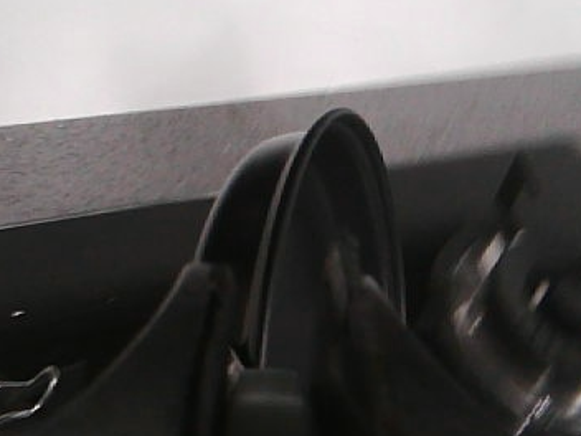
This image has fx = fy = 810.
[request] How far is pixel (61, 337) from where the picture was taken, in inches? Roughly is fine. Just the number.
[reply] 19
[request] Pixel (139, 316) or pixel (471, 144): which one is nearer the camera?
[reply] pixel (139, 316)
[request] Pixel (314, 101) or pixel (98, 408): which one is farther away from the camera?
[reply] pixel (314, 101)
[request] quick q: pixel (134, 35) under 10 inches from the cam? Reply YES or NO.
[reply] NO.
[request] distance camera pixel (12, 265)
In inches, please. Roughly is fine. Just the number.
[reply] 20
